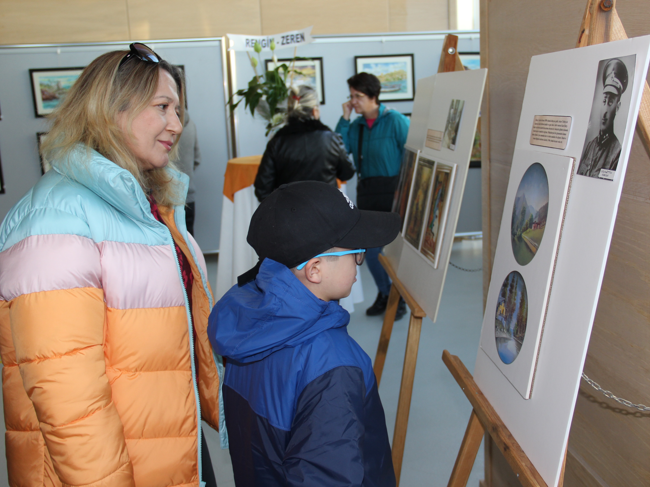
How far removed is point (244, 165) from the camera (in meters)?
3.40

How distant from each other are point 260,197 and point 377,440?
2.36m

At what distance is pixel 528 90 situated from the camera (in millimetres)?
1115

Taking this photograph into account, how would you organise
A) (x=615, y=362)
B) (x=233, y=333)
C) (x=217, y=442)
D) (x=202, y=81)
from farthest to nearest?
(x=202, y=81) → (x=217, y=442) → (x=615, y=362) → (x=233, y=333)

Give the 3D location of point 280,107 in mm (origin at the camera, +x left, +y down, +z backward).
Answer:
(278, -860, -3395)

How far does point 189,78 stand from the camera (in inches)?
192

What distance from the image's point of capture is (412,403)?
2552mm

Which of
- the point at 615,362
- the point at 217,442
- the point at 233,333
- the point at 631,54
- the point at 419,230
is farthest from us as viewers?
the point at 217,442

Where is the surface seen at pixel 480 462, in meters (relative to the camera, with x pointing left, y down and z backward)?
(-0.61, 0.87, -2.11)

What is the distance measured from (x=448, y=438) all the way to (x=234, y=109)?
2855 mm

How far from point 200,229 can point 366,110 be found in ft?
7.93

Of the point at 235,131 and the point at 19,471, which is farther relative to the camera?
the point at 235,131

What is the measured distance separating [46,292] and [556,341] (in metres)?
0.84

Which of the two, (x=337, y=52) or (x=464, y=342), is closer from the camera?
(x=464, y=342)

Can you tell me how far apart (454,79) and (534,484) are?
46.7 inches

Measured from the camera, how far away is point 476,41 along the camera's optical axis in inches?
199

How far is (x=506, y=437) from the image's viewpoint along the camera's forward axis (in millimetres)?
1021

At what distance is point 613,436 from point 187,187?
1112 millimetres

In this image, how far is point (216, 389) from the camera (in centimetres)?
127

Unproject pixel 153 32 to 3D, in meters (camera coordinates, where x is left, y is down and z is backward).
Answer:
(1.62, -2.00, -5.13)

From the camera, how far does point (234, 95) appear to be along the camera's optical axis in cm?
355

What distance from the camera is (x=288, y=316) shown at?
883mm
